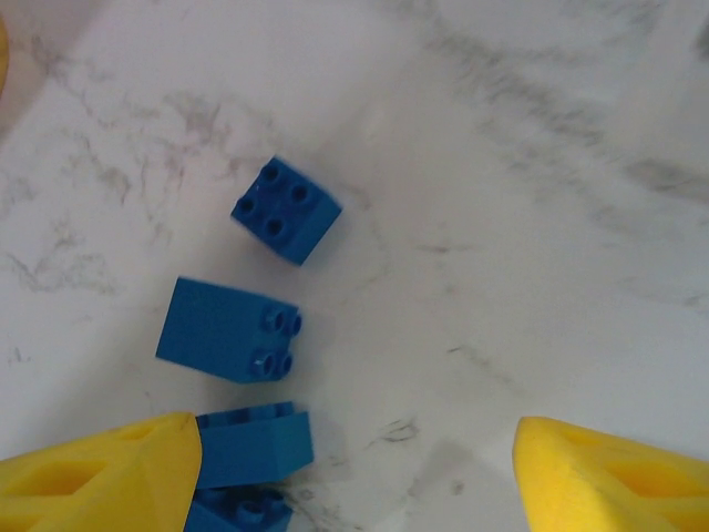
(1) is the spot at (x=78, y=26) nearer to camera compared to the spot at (x=17, y=314)
Solution: no
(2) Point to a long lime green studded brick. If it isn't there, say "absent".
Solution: absent
